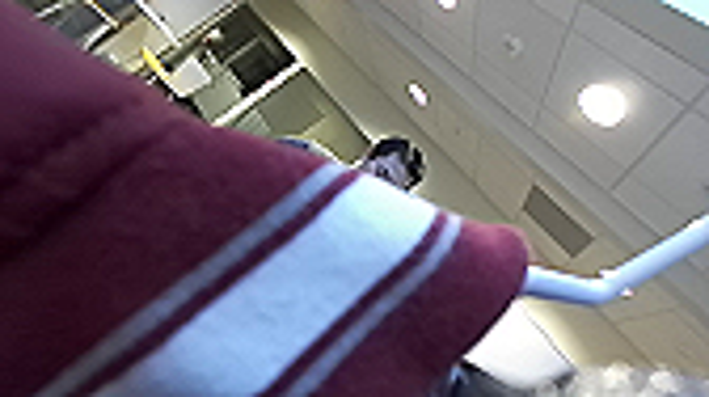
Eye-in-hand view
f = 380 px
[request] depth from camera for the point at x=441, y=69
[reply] Approximately 2660 mm.
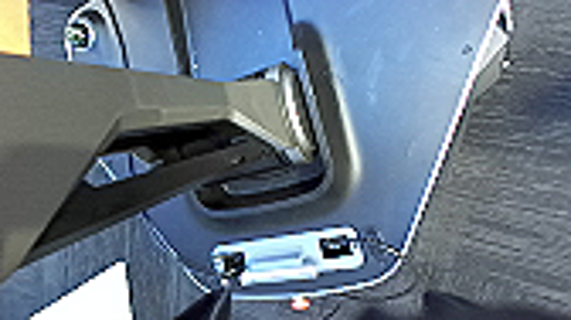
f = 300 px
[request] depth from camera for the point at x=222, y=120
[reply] Approximately 249 mm.
